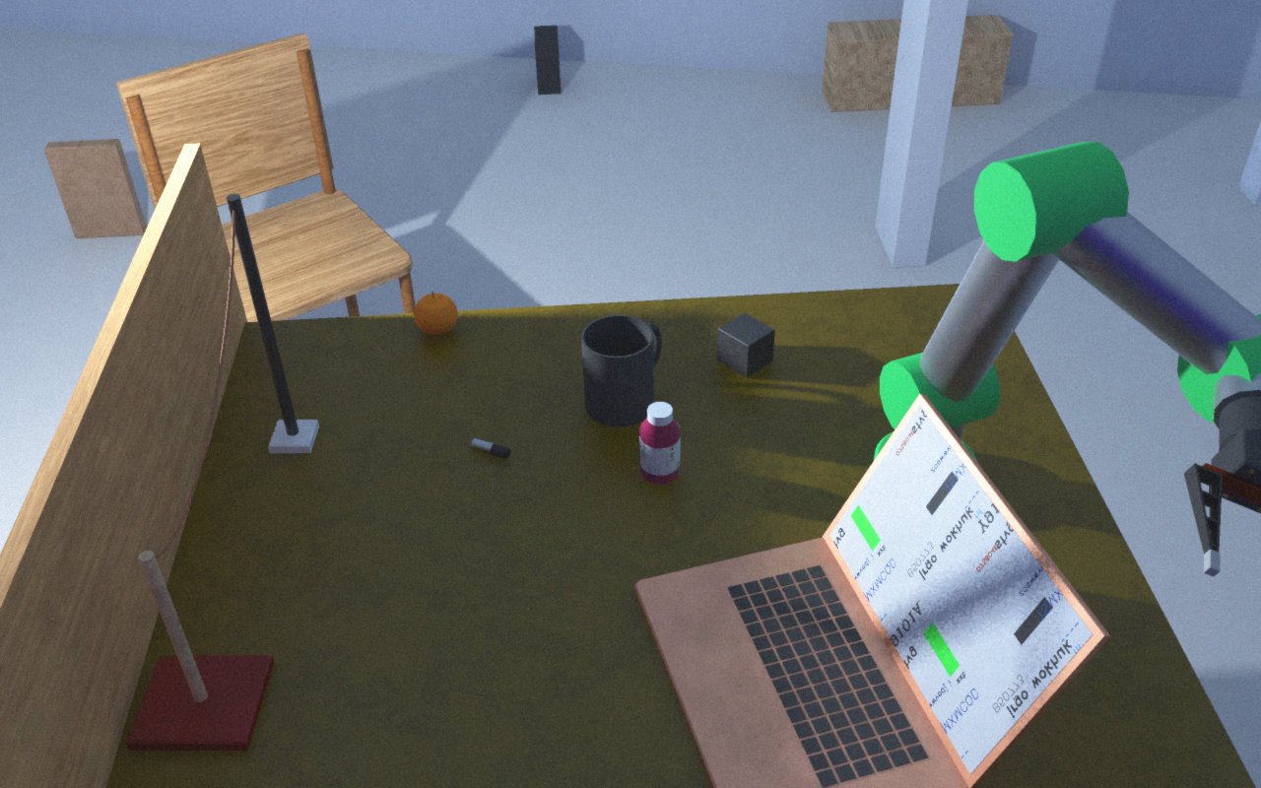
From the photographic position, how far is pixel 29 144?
415.1cm

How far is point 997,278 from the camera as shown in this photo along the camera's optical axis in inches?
47.04

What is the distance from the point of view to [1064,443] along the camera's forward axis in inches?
60.92

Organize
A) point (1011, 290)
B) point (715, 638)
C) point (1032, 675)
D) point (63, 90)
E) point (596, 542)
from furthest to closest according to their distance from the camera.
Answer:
point (63, 90) → point (596, 542) → point (715, 638) → point (1011, 290) → point (1032, 675)

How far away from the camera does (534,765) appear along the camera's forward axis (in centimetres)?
119.7

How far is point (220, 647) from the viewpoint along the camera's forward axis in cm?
131.7

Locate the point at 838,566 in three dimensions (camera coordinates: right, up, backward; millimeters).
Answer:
(235, -195, -1376)

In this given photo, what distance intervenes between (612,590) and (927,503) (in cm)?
36.0

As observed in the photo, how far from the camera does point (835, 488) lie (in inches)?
58.74

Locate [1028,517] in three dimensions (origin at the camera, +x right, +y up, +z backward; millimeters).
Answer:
(472, -147, -1447)

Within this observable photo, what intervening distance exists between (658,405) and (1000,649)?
49.9 cm

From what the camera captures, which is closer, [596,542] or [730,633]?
[730,633]

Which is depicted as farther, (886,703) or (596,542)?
(596,542)

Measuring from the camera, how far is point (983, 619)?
1.18 meters

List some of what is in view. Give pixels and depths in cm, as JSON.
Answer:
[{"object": "mug", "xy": [623, 377], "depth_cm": 153.6}, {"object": "laptop", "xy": [876, 633], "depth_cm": 130.1}]

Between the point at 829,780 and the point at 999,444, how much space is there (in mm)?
564

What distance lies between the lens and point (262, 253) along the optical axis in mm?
2738

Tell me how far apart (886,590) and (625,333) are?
500 mm
